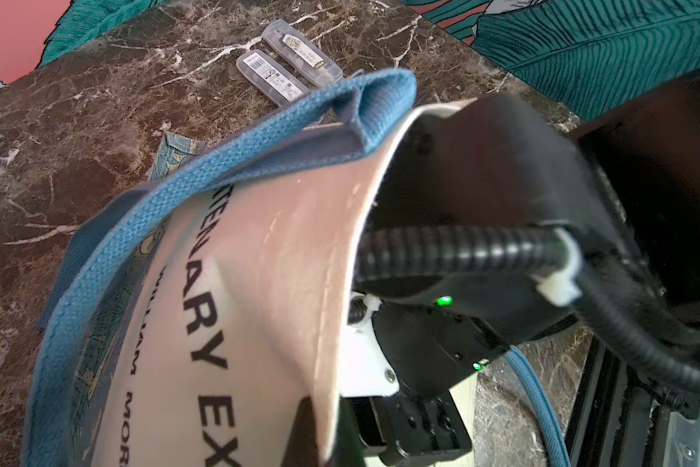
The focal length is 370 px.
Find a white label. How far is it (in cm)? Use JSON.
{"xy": [293, 42], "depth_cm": 53.9}
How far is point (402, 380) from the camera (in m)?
0.178
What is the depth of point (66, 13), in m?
0.468
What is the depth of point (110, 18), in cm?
51.9
